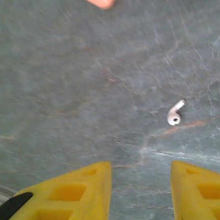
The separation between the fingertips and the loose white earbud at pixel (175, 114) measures 0.160 m.
